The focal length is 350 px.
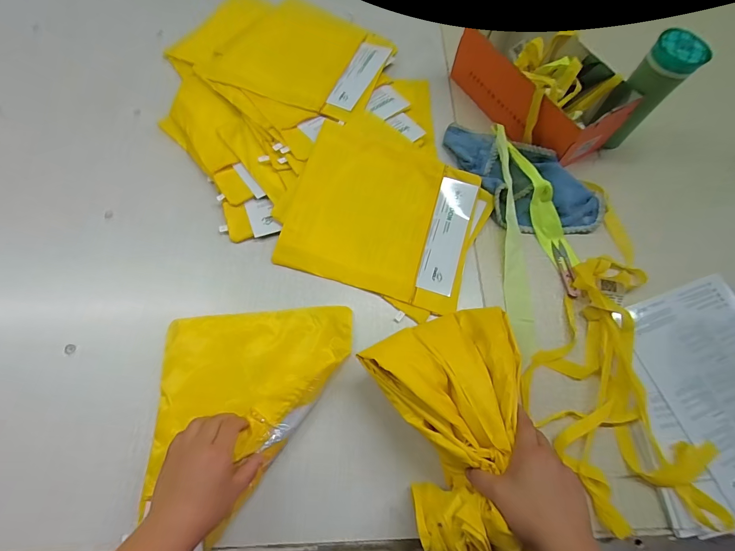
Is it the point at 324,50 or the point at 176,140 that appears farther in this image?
the point at 324,50

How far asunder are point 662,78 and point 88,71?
101.9cm

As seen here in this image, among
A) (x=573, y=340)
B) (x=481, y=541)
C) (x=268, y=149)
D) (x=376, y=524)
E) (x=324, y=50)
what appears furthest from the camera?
(x=324, y=50)

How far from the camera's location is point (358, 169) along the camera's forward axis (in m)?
0.61

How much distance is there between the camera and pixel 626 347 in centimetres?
52.3

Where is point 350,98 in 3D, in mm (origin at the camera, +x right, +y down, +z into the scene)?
(-32, -331, 659)

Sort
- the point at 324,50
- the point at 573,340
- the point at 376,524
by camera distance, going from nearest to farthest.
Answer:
the point at 376,524, the point at 573,340, the point at 324,50

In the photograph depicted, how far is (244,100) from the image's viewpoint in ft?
2.17

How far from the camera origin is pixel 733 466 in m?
0.48

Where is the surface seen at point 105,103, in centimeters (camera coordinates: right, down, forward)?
(-49.3, -32.3, 66.4)

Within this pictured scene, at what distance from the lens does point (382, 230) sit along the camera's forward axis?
23.39 inches

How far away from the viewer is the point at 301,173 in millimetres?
595

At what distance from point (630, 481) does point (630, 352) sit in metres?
0.18

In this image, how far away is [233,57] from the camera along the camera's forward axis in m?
0.71

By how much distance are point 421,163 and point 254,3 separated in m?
0.57

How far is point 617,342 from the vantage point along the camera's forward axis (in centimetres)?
52.1

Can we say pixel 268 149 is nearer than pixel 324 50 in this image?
Yes

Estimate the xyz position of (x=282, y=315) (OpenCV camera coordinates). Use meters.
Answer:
(-0.127, 0.059, 0.528)

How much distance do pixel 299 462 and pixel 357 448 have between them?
0.08 meters

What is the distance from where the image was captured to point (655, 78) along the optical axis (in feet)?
1.84

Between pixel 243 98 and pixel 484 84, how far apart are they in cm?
46.2

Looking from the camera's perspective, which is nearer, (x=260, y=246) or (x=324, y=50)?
(x=260, y=246)

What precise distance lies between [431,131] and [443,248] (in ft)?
0.79
